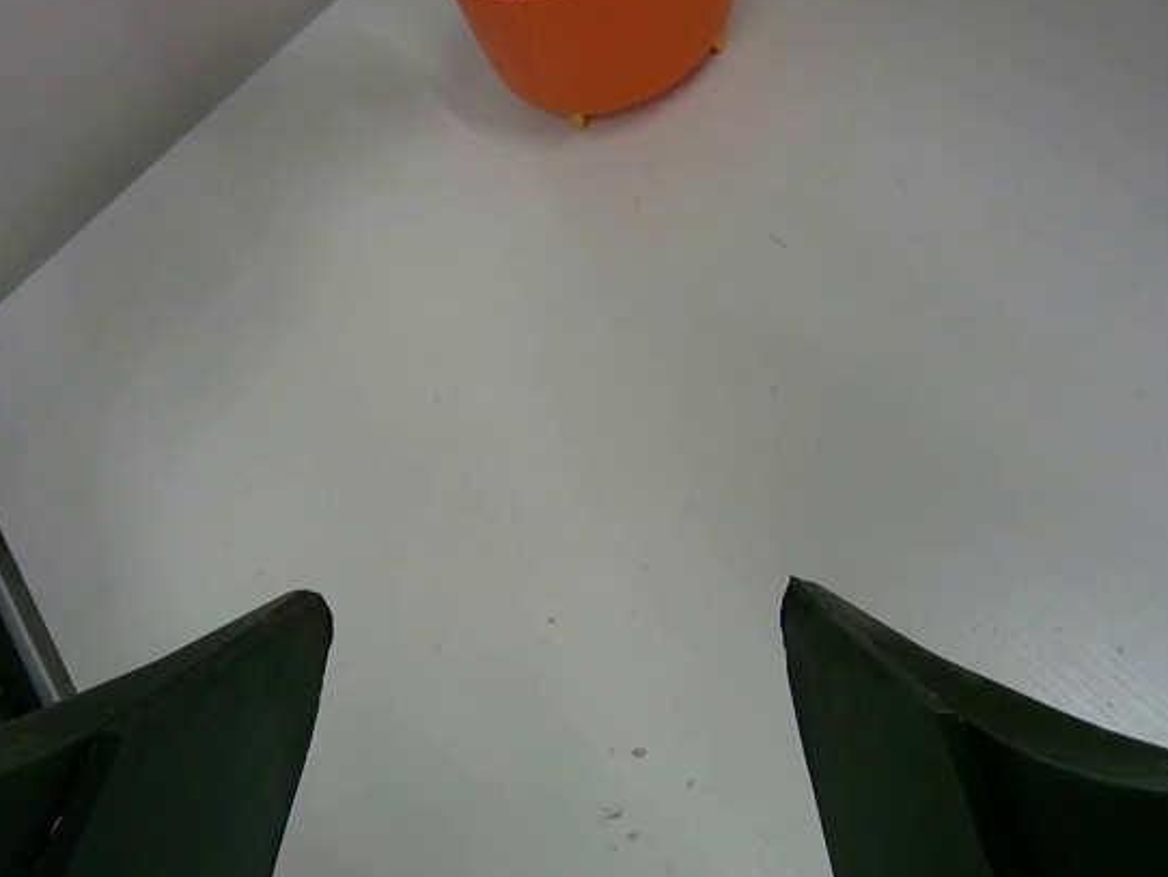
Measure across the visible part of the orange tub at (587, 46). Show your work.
Real size ≈ 12.7 cm
Edge pixels: (483, 48), (720, 48)
Size in pixels = 720 − 483 = 237 px
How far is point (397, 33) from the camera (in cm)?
56.5
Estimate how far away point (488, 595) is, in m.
0.397
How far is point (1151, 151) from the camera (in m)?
0.378
